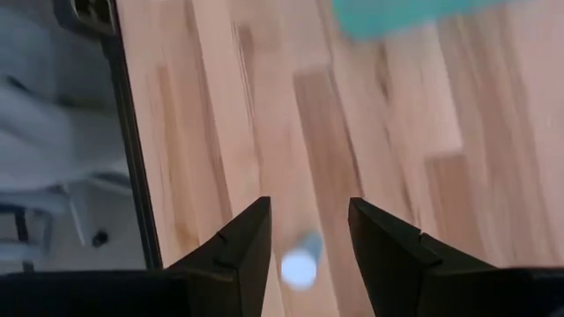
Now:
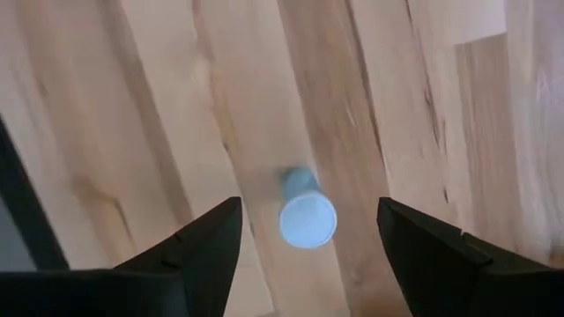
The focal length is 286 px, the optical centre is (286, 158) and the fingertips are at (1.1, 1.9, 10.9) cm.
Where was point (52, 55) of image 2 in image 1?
[178, 153]
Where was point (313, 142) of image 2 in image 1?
[320, 215]
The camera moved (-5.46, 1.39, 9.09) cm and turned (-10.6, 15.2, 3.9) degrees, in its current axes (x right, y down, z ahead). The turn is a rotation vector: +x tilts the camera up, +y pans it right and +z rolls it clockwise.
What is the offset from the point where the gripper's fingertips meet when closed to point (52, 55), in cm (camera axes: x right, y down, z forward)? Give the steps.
Match in image 1: (178, 153)
Lens distortion: small
Corrected for the turn = (178, 153) rotated by (10.6, -15.2, -3.9) degrees = (73, 106)
Disparity in y = 106 − 55 = 51 px
Pixels from centre = 106 − 158 = -52 px
Depth = (focal length × move down − pixels from centre × move ahead) / disparity = (286 × 1.39 − (-52) × 9.09) / 51 = (397.54 − (-472.68)) / 51 = 870.22 / 51 = 17.1 cm
Right of the camera ≈ -14.2 cm
Down from the camera ≈ -6.3 cm
Offset = (right, down, depth) − fingertips = (-14.2, -6.3, 17.1) − (1.1, 1.9, 10.9) = (-15.3, -8.2, 6.2) cm
Between the fingers? no
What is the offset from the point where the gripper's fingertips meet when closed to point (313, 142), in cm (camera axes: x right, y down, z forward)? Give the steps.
Match in image 1: (320, 215)
Lens distortion: small
Corrected for the turn = (320, 215) rotated by (10.6, -15.2, -3.9) degrees = (246, 161)
Disparity in x = 246 − 313 = -67 px
Pixels from centre = 246 − 286 = -40 px
Depth = (focal length × move right − pixels from centre × move ahead) / disparity = (286 × (-5.46) − (-40) × 9.09) / (-67) = (-1561.56 − (-363.6)) / (-67) = -1197.96 / (-67) = 17.9 cm
Right of the camera = (x − centre x) × depth / focal length = (313 − 286) × 17.9 / 286 = 1.7 cm
Down from the camera = (y − centre y) × depth / focal length = (142 − 158) × 17.9 / 286 = -1.0 cm
Offset = (right, down, depth) − fingertips = (1.7, -1.0, 17.9) − (1.1, 1.9, 10.9) = (0.6, -2.9, 7.0) cm
Between the fingers? no
